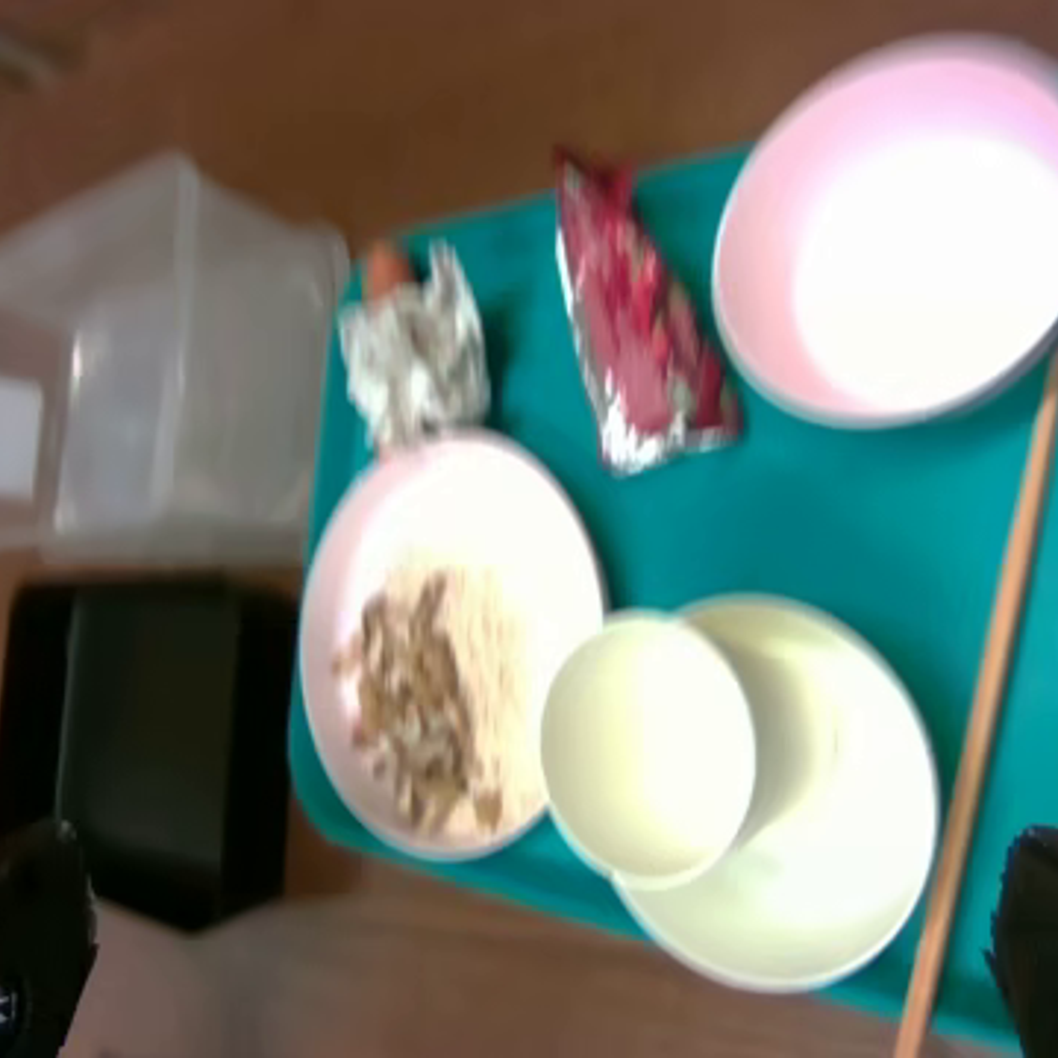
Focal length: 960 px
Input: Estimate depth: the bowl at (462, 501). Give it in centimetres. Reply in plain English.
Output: The picture puts the bowl at (462, 501) at a depth of 43.4 centimetres.
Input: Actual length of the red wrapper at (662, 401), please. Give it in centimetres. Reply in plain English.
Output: Physically, the red wrapper at (662, 401) is about 11.9 centimetres in length.
